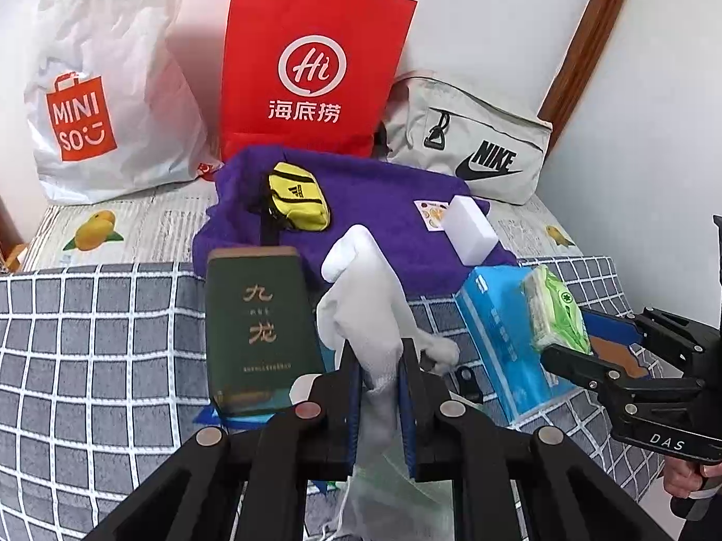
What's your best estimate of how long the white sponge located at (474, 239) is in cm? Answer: The longest measurement of the white sponge located at (474, 239) is around 8.9 cm.
